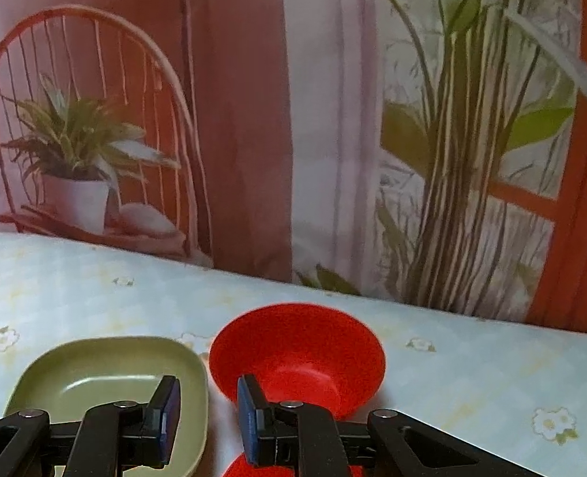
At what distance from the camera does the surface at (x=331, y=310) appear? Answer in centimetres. 32.4
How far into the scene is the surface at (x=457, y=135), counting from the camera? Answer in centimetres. 38.4
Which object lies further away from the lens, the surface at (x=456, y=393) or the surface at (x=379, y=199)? surface at (x=379, y=199)
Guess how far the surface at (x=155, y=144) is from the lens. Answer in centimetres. 50.4
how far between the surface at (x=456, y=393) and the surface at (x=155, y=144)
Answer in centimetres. 42.7
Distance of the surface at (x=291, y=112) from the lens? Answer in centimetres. 43.5
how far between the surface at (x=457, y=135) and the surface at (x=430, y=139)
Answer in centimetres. 2.8
